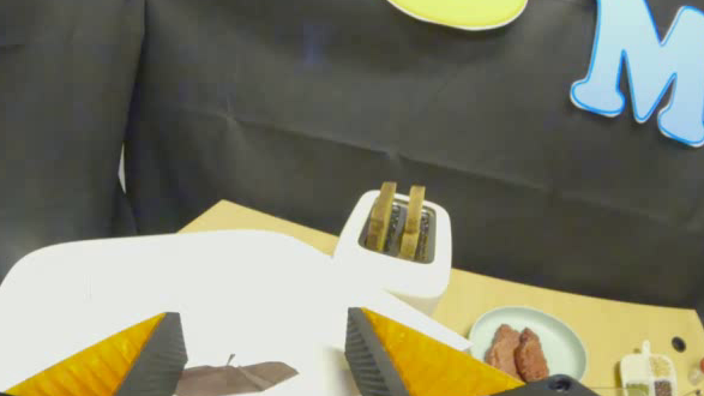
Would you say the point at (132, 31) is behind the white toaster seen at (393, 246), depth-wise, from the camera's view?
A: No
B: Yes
B
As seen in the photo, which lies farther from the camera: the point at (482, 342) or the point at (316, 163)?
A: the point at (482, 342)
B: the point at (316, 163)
B
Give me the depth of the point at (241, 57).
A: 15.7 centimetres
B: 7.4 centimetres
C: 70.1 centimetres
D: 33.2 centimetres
C
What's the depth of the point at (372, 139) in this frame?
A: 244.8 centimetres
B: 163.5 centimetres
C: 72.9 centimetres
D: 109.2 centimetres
C
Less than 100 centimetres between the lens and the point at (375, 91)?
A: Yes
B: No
A
